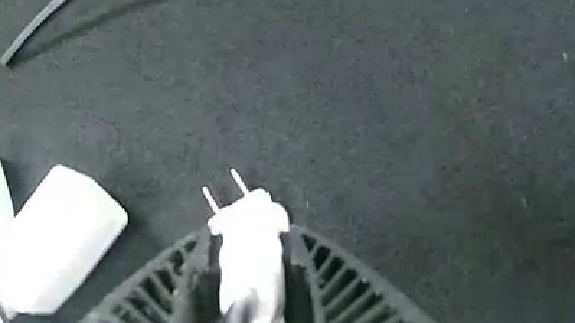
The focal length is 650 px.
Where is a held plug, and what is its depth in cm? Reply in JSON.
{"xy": [248, 261], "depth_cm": 12.3}
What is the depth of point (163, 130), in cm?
26.5
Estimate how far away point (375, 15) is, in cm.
26.1
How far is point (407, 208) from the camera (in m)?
0.22
